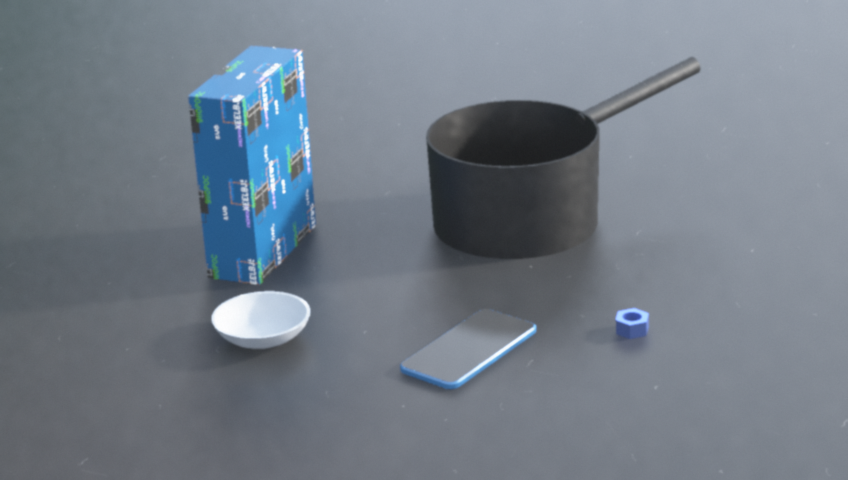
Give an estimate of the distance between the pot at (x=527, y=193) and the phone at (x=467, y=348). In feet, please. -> About 0.8 ft apart.
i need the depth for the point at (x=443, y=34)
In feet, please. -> Estimated at 9.4 ft.
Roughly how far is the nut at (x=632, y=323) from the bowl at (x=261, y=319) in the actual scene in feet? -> I get 1.3 ft.
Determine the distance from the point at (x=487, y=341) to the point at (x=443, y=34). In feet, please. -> My estimate is 3.2 ft.
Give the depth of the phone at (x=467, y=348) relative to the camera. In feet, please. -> Estimated at 6.5 ft.
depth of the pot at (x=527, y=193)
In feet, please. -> Roughly 7.1 ft from the viewpoint.
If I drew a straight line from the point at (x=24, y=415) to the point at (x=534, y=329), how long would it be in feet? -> About 1.7 ft apart.
